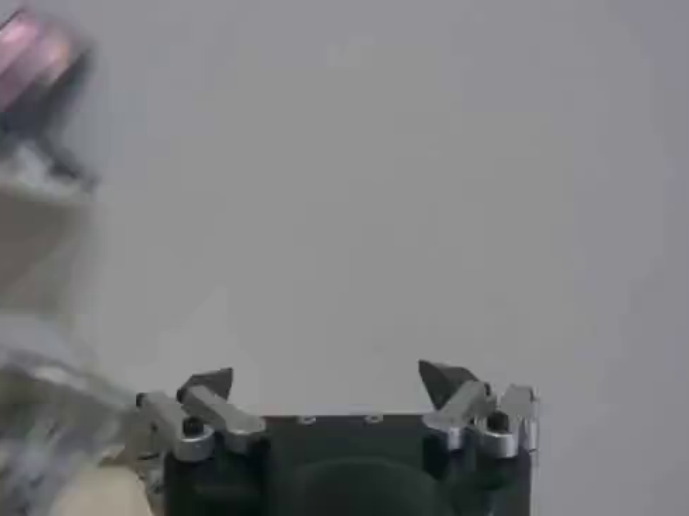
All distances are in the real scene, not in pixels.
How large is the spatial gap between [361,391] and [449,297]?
14.3 centimetres

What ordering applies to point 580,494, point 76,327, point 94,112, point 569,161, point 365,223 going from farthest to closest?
point 94,112 > point 76,327 > point 365,223 > point 569,161 > point 580,494

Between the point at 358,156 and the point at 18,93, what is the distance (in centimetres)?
78.8

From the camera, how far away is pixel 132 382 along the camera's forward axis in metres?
0.668

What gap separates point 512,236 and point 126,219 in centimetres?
61.2

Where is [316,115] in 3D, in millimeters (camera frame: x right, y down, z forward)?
(-39, -192, 620)

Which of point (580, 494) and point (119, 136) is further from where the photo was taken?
point (119, 136)

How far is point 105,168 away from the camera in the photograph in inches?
31.75

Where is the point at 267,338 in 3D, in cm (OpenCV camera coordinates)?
(-10.1, 10.4, 58.4)

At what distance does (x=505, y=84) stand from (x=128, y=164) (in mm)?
620

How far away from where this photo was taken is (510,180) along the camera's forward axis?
1.567ft

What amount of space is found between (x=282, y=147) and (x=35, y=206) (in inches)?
23.15

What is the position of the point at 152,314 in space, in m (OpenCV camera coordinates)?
(-0.298, 0.088, 0.684)

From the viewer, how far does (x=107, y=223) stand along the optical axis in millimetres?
775

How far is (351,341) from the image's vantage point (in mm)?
530

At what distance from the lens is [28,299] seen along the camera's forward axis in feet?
2.708

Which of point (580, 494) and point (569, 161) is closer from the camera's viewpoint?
point (580, 494)

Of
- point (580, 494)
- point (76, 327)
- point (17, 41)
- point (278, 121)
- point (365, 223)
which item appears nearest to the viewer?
point (580, 494)

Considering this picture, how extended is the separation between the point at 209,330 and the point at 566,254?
45.0 centimetres

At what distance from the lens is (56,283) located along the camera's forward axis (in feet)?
2.628

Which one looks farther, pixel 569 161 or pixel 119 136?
pixel 119 136

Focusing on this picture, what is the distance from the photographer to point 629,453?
397mm

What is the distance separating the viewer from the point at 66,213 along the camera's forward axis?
2.706 ft
